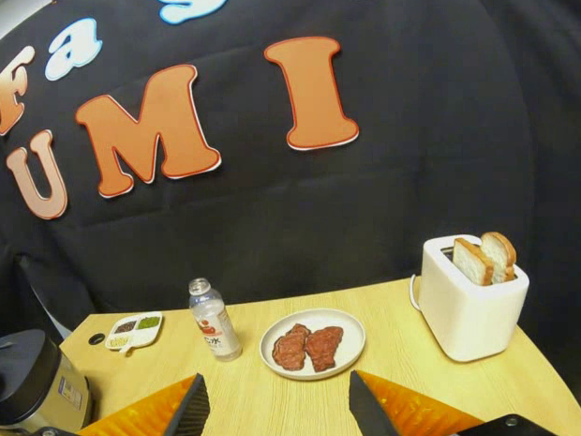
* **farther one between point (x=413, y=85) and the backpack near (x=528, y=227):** backpack not found
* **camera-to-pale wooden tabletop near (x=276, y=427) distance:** 35 cm
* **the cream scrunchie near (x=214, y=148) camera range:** cream scrunchie not found
